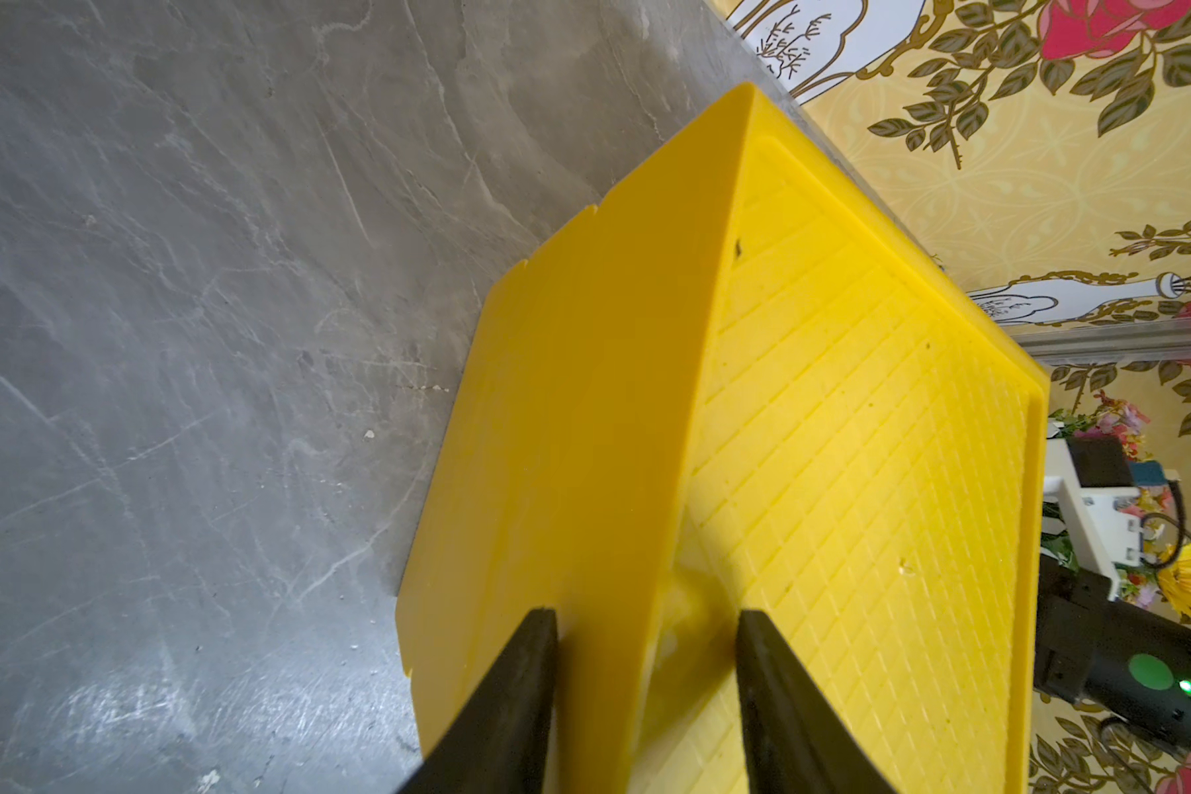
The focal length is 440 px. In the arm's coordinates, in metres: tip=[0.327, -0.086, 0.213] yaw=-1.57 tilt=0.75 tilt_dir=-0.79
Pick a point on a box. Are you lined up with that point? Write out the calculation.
Box: at (860, 447)
Spot straight below the gripper: (638, 636)
Gap right in the image ≈ 0.067 m
Gap up in the image ≈ 0.035 m
Image right, in the arm's axes = (cos(yaw), sin(yaw)) = (cos(-1.57), sin(-1.57)) = (0.001, -1.000)
Image up, in the arm's axes = (-sin(yaw), cos(yaw)) = (1.000, 0.001)
Move = gap right × image right + gap up × image up = 0.067 × (0.001, -1.000) + 0.035 × (1.000, 0.001) = (0.035, -0.067) m
Target = tip + move = (0.327, -0.086) + (0.035, -0.067) = (0.362, -0.153) m
Length of the move = √(0.035² + (-0.067)²) = 0.076 m
Lined up (within 0.02 m)? 0.076 ≥ 0.02, so no
